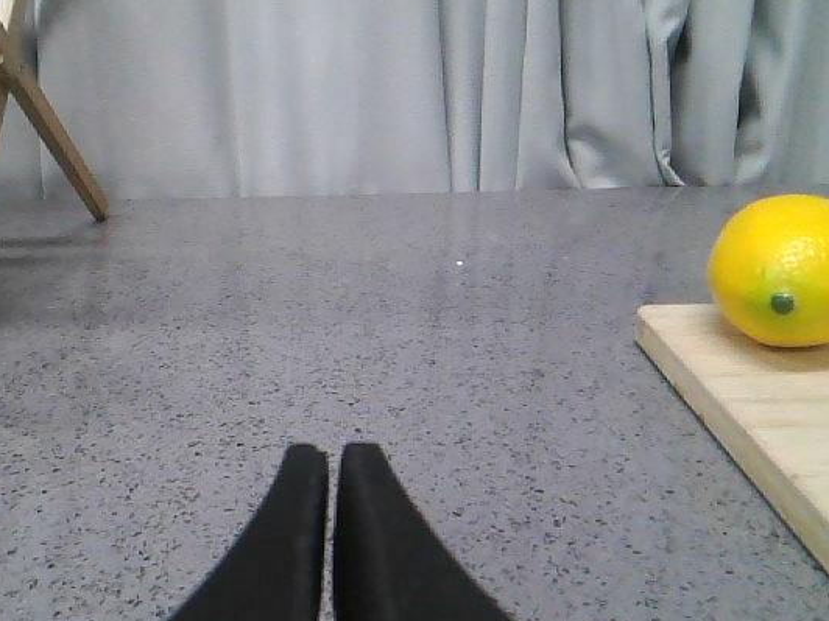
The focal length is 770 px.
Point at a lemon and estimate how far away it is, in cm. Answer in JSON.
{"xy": [772, 256], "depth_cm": 31.5}
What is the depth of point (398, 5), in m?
0.65
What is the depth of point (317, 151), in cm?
70.6
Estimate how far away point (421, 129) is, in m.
0.69
